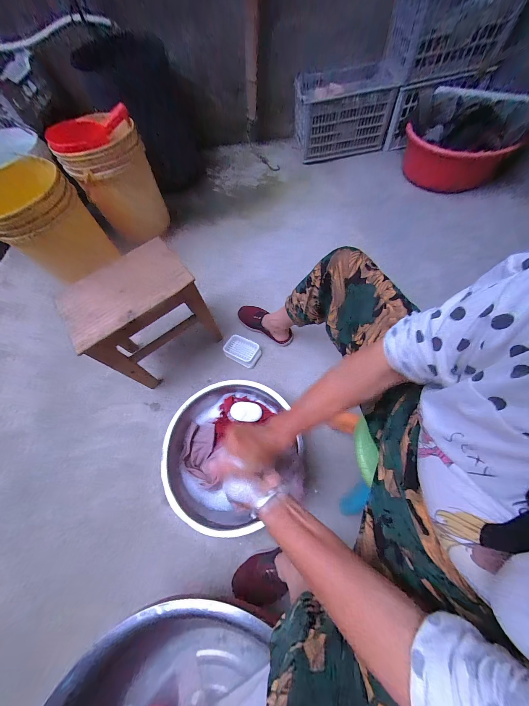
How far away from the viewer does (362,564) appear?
0.864 ft

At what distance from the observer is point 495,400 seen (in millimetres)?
203

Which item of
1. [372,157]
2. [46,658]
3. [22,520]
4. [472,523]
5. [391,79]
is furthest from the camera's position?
[372,157]

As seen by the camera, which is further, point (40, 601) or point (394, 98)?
point (394, 98)

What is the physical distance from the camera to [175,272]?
1.997 feet

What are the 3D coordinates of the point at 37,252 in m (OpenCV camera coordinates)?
(-0.741, -0.328, 0.769)

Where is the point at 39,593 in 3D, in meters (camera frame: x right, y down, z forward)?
(-0.595, 0.635, 0.620)

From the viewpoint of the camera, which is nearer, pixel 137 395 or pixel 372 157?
pixel 137 395

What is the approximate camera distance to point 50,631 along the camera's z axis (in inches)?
22.93

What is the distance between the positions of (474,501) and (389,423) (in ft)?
0.481

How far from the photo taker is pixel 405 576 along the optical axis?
29.2 centimetres

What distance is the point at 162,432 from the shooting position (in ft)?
2.491

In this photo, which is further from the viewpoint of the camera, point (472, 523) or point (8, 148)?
point (8, 148)

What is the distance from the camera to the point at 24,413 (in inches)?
32.46

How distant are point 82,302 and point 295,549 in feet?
2.315

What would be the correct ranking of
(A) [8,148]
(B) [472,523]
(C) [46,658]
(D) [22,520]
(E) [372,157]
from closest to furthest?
(B) [472,523], (C) [46,658], (D) [22,520], (A) [8,148], (E) [372,157]

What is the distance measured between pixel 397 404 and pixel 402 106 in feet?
5.609

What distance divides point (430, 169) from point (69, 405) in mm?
1747

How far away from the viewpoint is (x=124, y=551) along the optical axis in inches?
24.92

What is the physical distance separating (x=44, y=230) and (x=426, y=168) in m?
1.495

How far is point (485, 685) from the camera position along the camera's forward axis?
16.8 centimetres

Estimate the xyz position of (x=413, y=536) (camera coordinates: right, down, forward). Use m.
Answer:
(0.196, 0.240, 0.308)

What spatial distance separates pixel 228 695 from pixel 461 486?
0.632 meters
